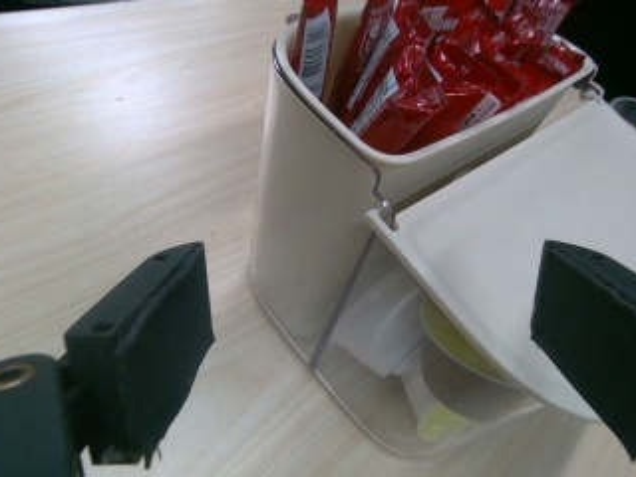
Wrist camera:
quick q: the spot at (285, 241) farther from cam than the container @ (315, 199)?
Yes
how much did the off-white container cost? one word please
unknown
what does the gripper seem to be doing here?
reaching toward the plastic container
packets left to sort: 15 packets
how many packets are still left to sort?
15 packets
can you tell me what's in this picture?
a dark gripper is over a light wood-look table, near an off-white plastic container with red packets in its open top and a partly open flap at the front.
